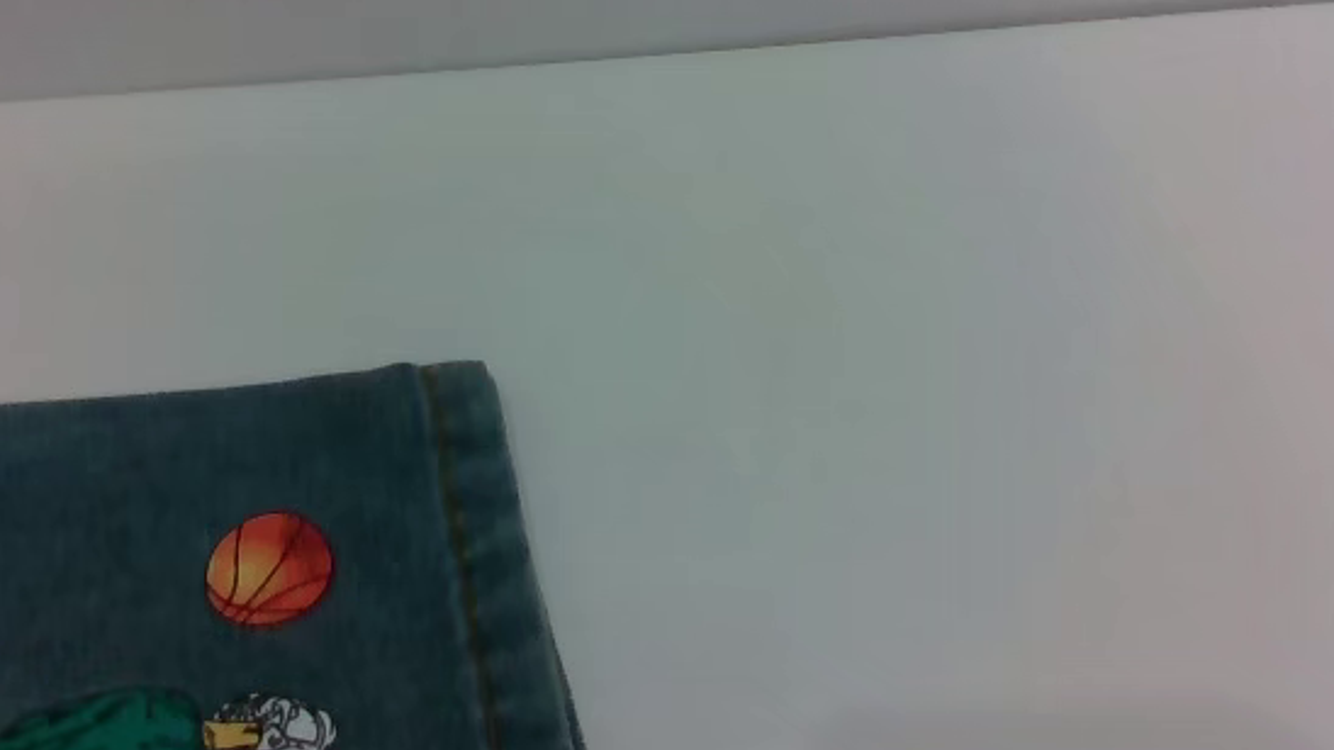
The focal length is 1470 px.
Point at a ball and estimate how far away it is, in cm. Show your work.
Pixel: (271, 568)
Edges: (210, 600), (328, 541)
Span in pixels = √((328 - 210)² + (600 - 541)²) = 132 px
True span ≈ 2.8 cm
Depth = focal length × true span / span in pixels = 1470 × 2.8 / 132 = 31.2 cm
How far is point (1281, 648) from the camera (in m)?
0.315
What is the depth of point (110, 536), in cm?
33.3
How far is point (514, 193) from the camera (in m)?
0.407
